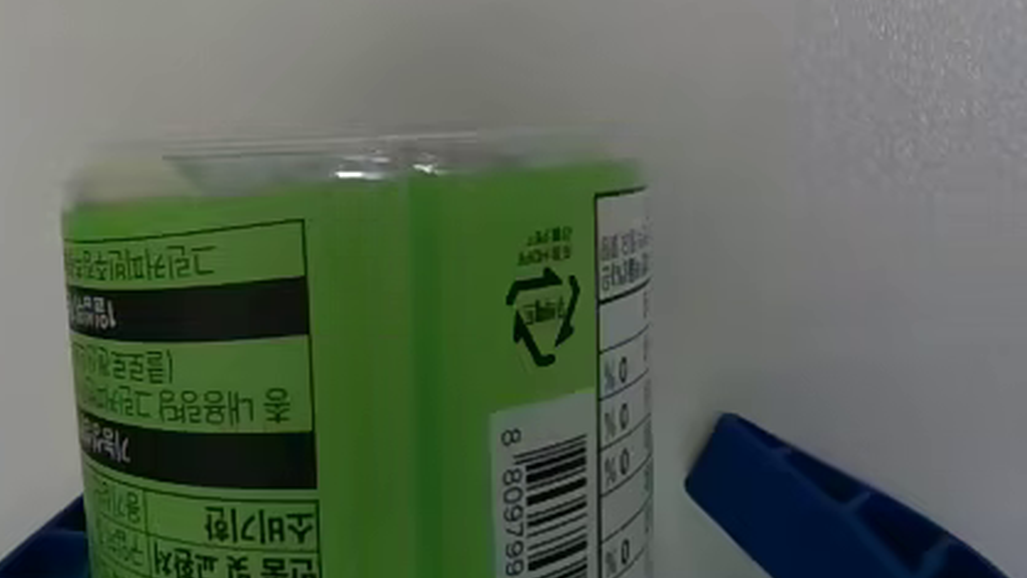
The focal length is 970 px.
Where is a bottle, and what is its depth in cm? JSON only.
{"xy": [352, 569], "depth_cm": 8.1}
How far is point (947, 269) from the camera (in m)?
0.119
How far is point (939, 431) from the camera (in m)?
0.122
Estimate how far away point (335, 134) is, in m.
0.147
